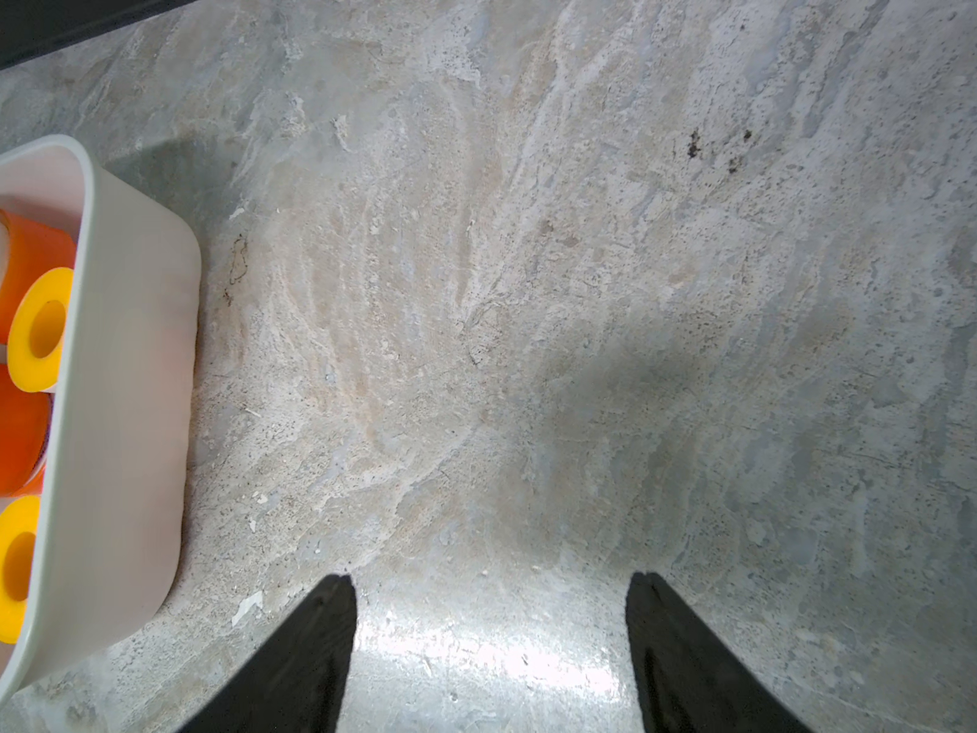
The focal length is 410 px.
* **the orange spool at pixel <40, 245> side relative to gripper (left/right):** left
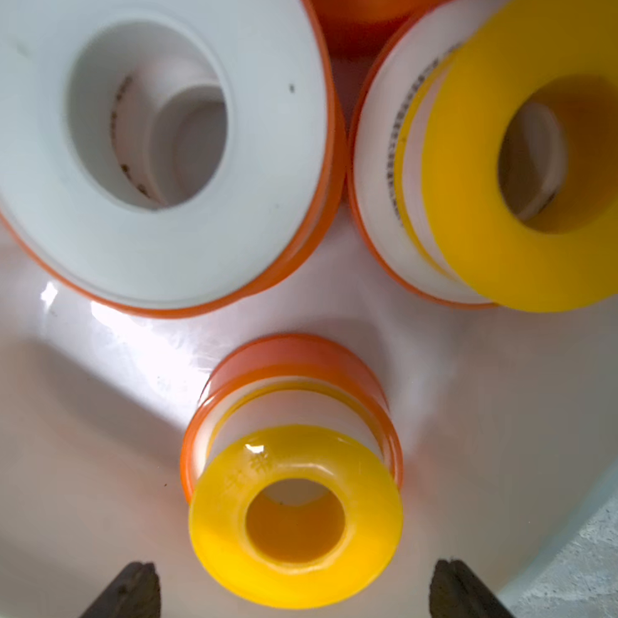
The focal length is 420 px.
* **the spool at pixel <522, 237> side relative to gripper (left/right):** right
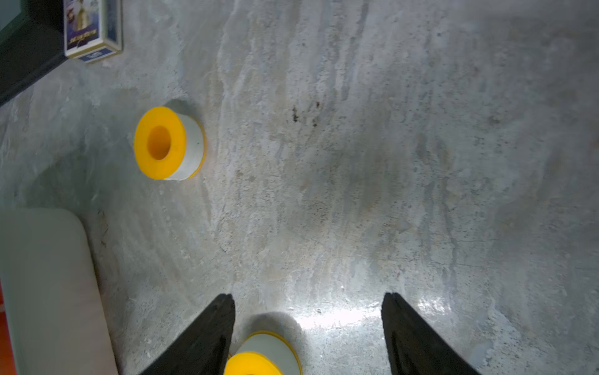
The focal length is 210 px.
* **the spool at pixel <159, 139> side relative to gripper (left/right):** left
